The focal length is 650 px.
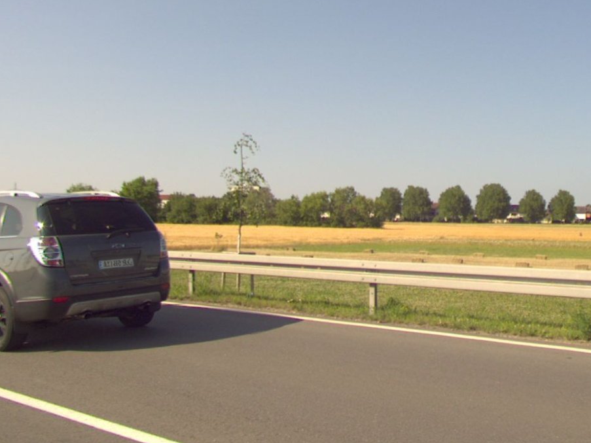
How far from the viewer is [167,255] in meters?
6.89

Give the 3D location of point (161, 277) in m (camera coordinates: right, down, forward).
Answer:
(-1.30, 0.54, 6.80)

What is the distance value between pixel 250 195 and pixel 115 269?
9205 millimetres

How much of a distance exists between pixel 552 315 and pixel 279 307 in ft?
55.3

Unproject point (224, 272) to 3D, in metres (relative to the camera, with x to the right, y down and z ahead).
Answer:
(-0.75, 0.54, 7.36)

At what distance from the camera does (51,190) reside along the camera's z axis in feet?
25.2

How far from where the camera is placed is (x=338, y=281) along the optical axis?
31.1 feet

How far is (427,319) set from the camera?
74.2 ft

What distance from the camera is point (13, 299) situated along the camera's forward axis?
24.6ft

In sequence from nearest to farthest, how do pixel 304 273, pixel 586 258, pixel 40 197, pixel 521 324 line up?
pixel 40 197 < pixel 304 273 < pixel 521 324 < pixel 586 258

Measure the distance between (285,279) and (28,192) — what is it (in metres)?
3.87

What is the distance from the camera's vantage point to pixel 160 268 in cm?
685

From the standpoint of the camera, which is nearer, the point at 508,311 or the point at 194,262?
the point at 194,262

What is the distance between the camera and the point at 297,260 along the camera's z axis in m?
10.1

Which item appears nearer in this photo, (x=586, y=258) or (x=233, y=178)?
(x=233, y=178)

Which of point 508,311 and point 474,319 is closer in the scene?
point 474,319

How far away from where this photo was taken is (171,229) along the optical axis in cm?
716

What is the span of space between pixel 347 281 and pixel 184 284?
3009 mm

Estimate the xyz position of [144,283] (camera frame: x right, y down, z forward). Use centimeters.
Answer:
(-144, 58, 667)

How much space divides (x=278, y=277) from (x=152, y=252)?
3794mm

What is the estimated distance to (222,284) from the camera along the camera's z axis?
7251 mm

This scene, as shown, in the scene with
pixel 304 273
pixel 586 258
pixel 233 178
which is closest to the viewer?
pixel 304 273

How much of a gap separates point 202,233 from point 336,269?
2.82 meters
